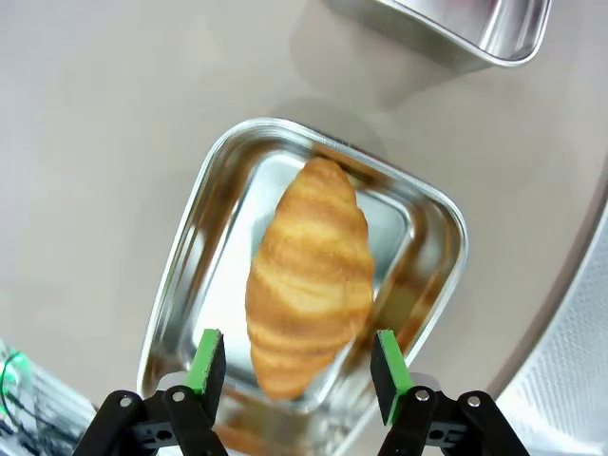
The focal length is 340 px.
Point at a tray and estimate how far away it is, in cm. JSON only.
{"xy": [416, 227], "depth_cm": 19.3}
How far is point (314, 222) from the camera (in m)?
0.165
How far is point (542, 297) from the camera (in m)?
0.214
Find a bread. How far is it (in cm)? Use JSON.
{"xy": [309, 298], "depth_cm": 16.4}
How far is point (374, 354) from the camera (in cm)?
12.6
